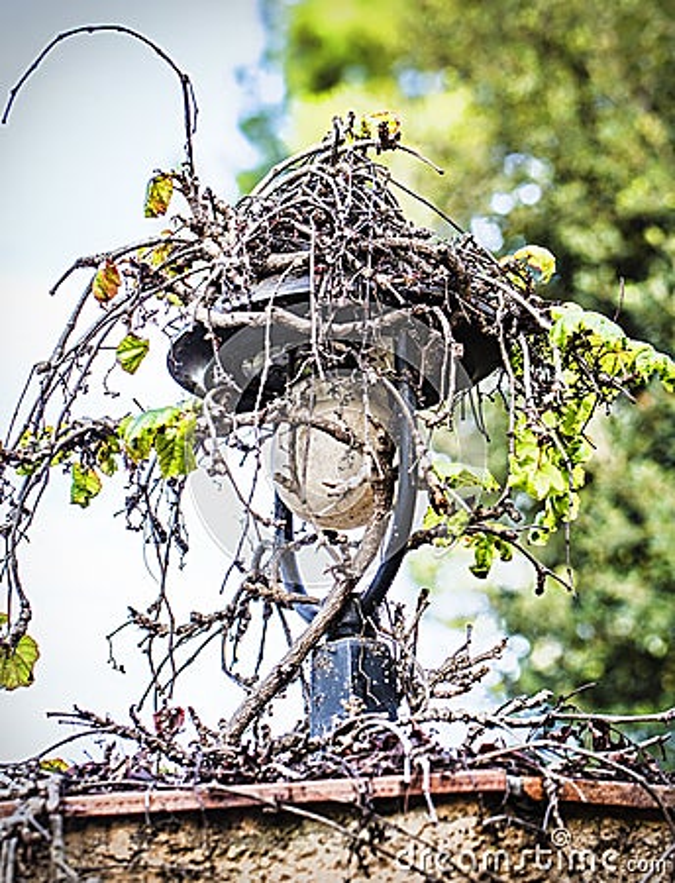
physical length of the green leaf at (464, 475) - 0.09 m
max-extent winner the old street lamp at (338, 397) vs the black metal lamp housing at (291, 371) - The old street lamp
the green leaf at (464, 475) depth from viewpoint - 2.57 m
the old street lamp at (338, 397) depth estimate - 2.45 m
